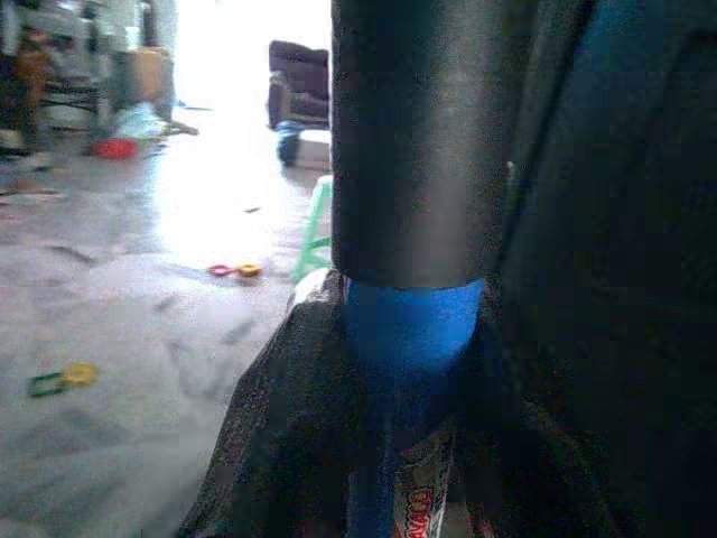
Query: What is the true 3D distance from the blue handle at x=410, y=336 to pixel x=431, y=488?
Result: About 3.5 centimetres.
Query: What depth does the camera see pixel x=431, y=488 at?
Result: About 8.2 centimetres.
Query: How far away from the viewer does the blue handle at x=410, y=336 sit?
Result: About 6.5 centimetres.
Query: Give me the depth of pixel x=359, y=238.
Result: About 6.2 centimetres.
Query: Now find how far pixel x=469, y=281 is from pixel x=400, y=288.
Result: About 1.0 centimetres.
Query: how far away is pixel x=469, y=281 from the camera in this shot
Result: About 6.4 centimetres.
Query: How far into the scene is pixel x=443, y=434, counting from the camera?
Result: About 7.6 centimetres.
